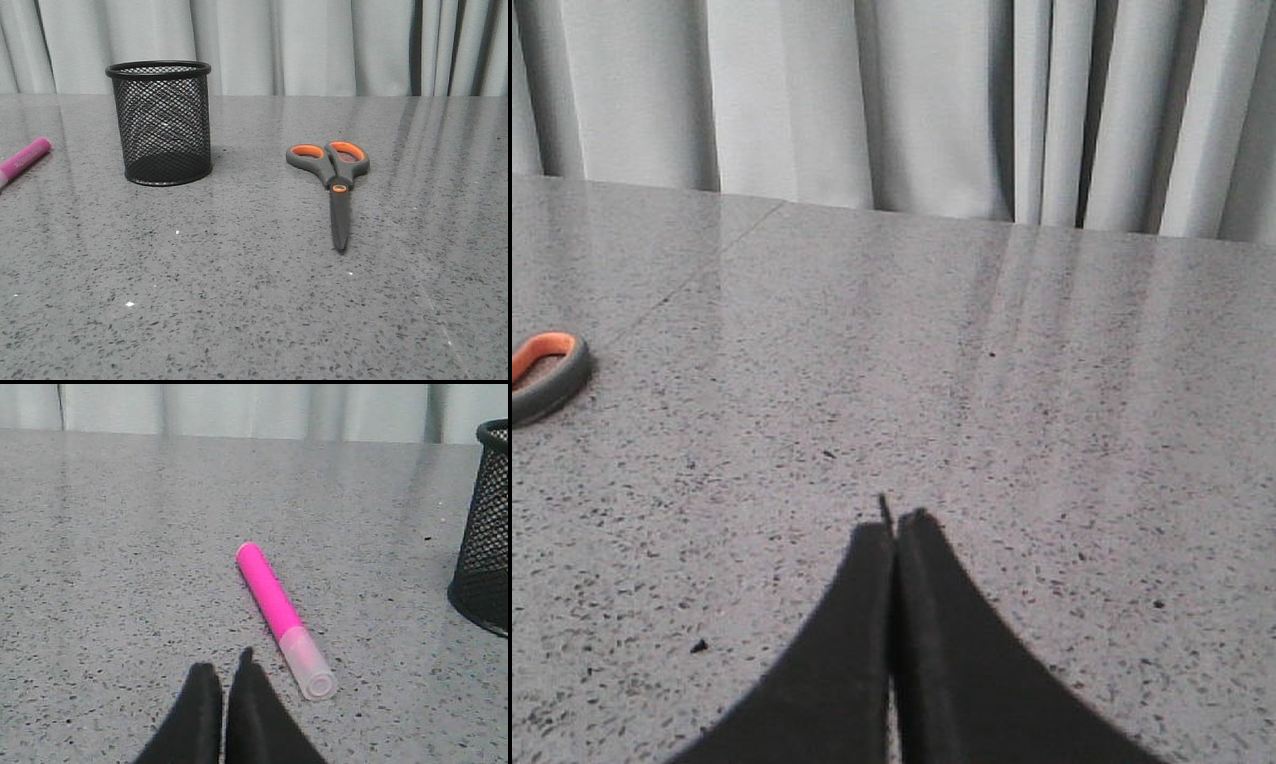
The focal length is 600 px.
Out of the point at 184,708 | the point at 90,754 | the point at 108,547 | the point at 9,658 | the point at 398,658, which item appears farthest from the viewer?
the point at 108,547

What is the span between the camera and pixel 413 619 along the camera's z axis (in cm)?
32.4

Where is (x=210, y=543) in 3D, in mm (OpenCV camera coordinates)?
(-28, -20, 393)

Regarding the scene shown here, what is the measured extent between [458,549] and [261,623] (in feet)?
0.581

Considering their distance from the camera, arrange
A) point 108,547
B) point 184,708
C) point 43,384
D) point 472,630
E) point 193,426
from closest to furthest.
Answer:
1. point 184,708
2. point 472,630
3. point 108,547
4. point 43,384
5. point 193,426

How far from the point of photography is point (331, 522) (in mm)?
444

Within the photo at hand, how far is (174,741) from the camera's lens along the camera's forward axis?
8.4cm

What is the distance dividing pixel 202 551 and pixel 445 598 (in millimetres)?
147

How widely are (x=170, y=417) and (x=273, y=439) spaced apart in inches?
4.67

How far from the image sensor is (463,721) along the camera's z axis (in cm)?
25.5

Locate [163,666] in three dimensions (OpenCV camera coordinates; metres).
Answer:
(-0.041, 0.041, 0.270)

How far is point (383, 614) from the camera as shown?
32.7cm

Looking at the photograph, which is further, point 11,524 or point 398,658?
point 11,524

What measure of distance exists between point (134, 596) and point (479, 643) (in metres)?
0.177

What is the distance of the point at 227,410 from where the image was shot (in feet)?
2.128

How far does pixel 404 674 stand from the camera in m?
0.281

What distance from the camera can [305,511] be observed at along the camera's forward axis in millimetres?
460

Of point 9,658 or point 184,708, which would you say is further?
point 9,658

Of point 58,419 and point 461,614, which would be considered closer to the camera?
point 461,614

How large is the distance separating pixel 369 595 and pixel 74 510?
8.57 inches

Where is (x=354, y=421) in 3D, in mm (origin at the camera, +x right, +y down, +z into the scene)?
(112, -170, 665)

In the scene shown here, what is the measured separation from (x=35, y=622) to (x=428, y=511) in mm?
316

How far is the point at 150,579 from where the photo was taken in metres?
0.341
